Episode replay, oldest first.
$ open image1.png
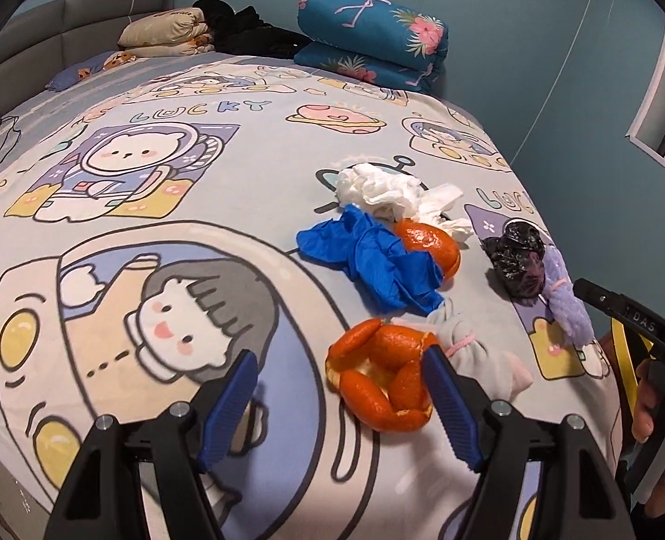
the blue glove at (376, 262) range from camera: 7 inches
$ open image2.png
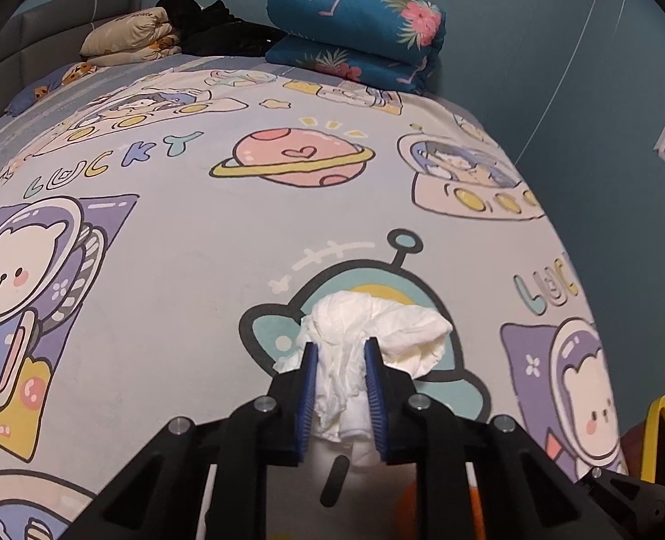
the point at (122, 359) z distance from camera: 5 inches
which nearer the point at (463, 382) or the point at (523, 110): The point at (463, 382)
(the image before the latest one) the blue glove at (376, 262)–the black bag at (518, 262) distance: 6 inches
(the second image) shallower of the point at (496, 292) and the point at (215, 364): The point at (215, 364)
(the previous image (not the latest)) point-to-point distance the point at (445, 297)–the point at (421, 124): 20 inches
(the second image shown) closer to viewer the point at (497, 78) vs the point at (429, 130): The point at (429, 130)
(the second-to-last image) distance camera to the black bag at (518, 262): 8 inches
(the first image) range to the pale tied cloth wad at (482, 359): 5 inches
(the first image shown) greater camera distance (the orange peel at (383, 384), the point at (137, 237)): The point at (137, 237)
